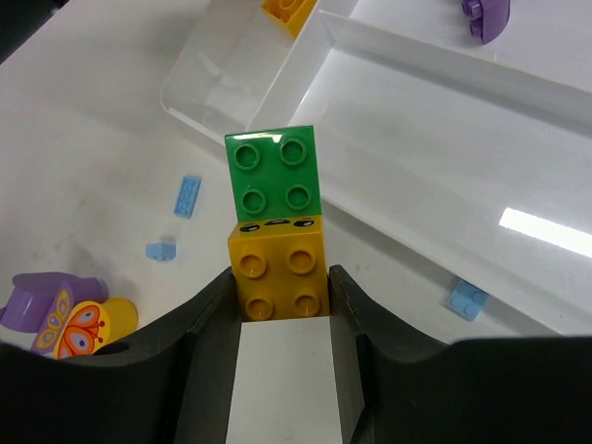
When you look at this photo, can you tell me which of the two, the yellow brick at pixel (278, 275) or the spot at pixel (41, 48), is positioned farther away from the camera that took it? Format: JSON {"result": "spot at pixel (41, 48)"}
How far from the camera would you say the green brick at pixel (274, 173) is? Use centimeters. Format: JSON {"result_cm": 13.7}
the white tray at pixel (424, 134) vs the spot at pixel (591, 179), which is further away
Format: JSON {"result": "white tray at pixel (424, 134)"}
